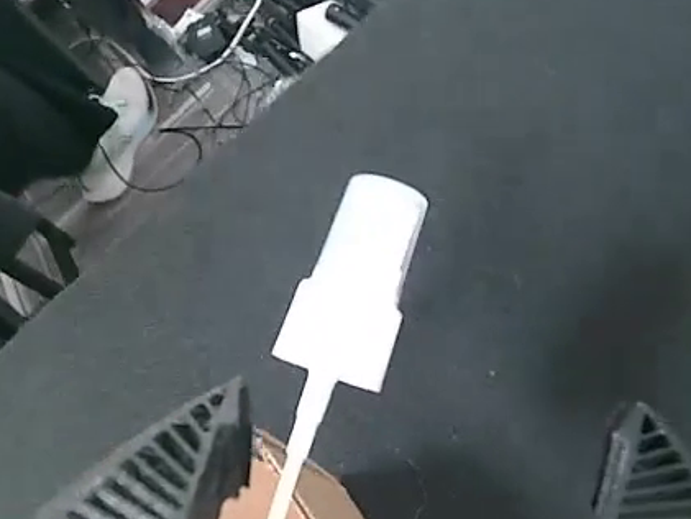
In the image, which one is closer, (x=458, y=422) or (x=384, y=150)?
(x=458, y=422)

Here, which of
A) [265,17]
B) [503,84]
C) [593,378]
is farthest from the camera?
[265,17]

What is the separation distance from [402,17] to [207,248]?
9.9 cm

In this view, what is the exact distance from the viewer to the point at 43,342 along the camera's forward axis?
262 mm

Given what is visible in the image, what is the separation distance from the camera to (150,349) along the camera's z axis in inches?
9.45

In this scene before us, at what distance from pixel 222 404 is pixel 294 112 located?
155 millimetres

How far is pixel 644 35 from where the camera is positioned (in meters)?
0.214

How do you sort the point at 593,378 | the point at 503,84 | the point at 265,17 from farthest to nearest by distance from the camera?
1. the point at 265,17
2. the point at 503,84
3. the point at 593,378

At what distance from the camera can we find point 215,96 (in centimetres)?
68.4

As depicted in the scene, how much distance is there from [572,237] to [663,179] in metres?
0.026

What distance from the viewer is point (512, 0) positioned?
0.234 m

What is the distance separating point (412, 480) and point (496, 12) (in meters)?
0.142

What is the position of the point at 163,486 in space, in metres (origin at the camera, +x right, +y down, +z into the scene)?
(-0.024, 0.030, 0.096)

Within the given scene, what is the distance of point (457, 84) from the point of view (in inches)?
9.10

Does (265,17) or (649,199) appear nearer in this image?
(649,199)

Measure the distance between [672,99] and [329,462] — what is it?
133mm

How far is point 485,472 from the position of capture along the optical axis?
0.185m

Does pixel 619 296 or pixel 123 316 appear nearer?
pixel 619 296

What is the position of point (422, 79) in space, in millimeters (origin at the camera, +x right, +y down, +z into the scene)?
(24, -56, 237)

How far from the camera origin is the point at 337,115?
246 millimetres

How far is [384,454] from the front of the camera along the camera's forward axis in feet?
0.652

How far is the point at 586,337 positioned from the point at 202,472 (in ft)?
0.389

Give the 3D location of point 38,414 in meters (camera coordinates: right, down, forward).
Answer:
(-0.105, 0.053, 0.250)
